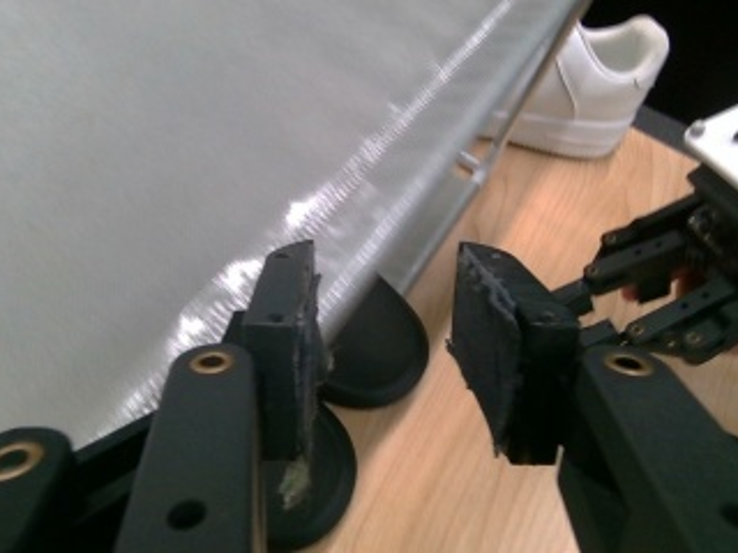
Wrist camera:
distance from camera to the black slippers near (372, 346): 30.5 cm
farther from viewpoint point (187, 111) vs point (467, 176): Point (467, 176)
point (496, 79) z-depth: 19.3 cm
closer: point (543, 432) or point (425, 49): Point (543, 432)
depth of point (312, 176): 16.8 cm
straight-line distance the black slippers near (372, 346) to point (312, 176): 15.8 cm
point (467, 176) to point (187, 111) dist: 30.3 cm
